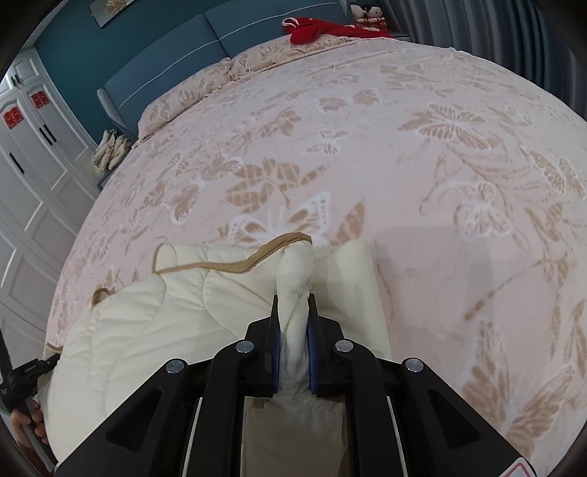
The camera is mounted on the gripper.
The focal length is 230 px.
measured distance the surface at [466, 361] to the surface at [298, 56] = 1.309m
the bedspread near [440, 183] camera distance = 0.170m
cloth (x, y) = [165, 323]
sensor-to-surface at [228, 205] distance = 0.260m
